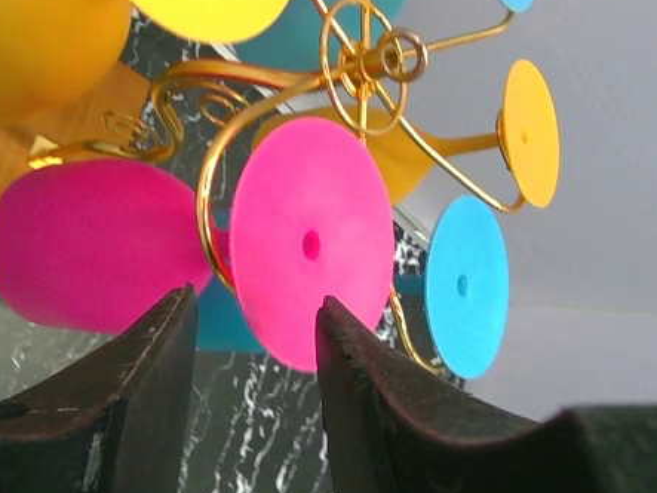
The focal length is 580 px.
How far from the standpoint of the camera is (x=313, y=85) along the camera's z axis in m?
0.220

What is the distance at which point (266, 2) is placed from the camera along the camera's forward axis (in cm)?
16.1

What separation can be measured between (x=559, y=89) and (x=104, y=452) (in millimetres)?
583

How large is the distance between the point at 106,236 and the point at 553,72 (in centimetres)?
47.4

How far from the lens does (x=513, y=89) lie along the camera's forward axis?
0.293m

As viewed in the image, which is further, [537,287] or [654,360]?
[537,287]

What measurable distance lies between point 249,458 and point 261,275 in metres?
0.505

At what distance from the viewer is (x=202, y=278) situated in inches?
8.36

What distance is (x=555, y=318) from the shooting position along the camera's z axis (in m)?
0.993

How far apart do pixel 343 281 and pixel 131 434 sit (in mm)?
107

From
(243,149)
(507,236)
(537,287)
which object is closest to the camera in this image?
(243,149)

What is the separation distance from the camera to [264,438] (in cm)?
62.5

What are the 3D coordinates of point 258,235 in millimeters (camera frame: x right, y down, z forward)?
(-19, -3, 155)

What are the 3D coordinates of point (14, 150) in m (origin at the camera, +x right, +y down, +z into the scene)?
(-0.234, -0.071, 0.406)

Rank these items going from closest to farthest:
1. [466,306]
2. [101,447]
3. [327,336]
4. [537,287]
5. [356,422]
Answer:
1. [101,447]
2. [356,422]
3. [327,336]
4. [466,306]
5. [537,287]

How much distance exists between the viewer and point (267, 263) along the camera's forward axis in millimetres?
157

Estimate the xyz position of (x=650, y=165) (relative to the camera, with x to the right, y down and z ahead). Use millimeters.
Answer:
(329, -84, 632)

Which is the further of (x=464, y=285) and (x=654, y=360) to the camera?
(x=654, y=360)

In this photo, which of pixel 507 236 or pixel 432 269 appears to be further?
pixel 507 236

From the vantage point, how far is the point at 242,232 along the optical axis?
0.150m

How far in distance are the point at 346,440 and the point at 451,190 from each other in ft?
2.297

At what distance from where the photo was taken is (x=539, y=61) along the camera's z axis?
543mm

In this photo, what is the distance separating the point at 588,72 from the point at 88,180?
1.569 feet
